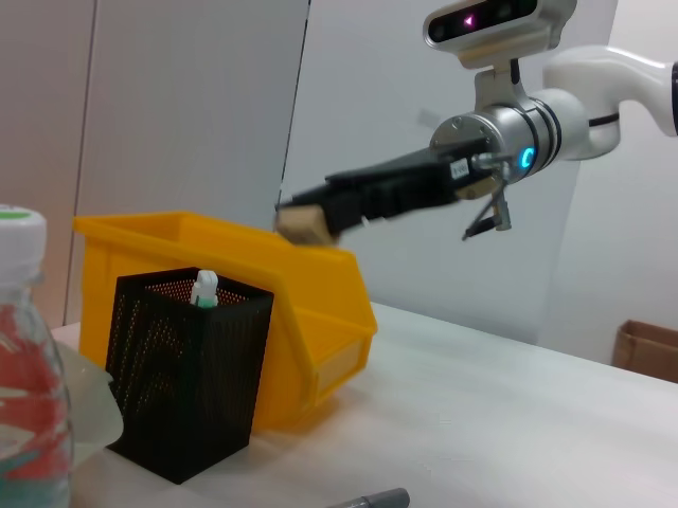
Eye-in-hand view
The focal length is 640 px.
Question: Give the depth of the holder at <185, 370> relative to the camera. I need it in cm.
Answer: Somewhere near 37.5 centimetres.

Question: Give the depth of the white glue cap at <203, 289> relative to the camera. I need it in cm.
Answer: Somewhere near 36.4 centimetres.

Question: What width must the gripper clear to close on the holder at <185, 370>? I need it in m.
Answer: That'd be about 0.097 metres.

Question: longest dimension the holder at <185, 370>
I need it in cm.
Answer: 14.2 centimetres.

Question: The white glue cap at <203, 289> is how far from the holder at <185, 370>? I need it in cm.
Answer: It's about 5.1 centimetres.

